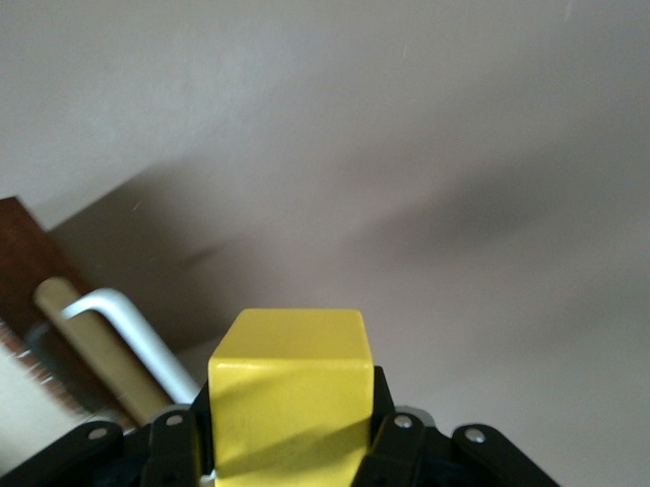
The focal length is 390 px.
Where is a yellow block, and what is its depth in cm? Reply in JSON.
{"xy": [289, 370], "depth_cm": 11.9}
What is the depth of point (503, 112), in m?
0.335
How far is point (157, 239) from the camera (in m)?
0.381
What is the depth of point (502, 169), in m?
0.351
